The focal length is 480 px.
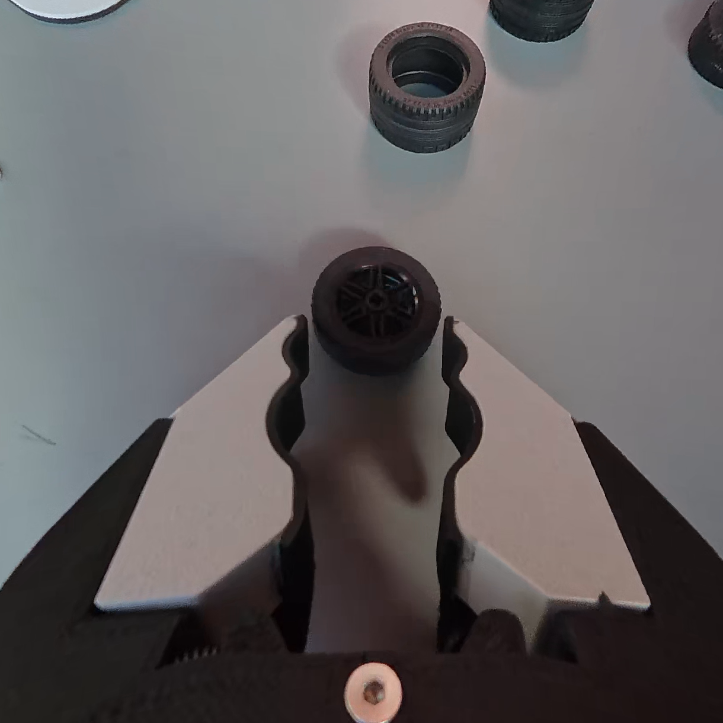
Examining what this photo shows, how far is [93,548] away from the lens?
0.230 feet

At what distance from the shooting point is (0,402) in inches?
6.41

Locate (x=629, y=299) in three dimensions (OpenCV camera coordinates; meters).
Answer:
(0.098, -0.022, 0.171)

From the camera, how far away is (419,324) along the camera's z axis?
0.497 ft

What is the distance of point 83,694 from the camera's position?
0.054 metres

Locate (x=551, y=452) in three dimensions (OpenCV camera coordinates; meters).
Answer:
(0.035, 0.017, 0.085)

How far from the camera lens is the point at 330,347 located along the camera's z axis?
6.12 inches

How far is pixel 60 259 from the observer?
0.179 m

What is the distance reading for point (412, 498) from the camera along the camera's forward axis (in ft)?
0.496

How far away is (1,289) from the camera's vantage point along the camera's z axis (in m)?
0.176

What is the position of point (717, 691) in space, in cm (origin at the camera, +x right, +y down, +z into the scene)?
(4.1, 3.7, 5.2)

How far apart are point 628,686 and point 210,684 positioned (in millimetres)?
47

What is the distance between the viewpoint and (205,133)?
19.6 cm
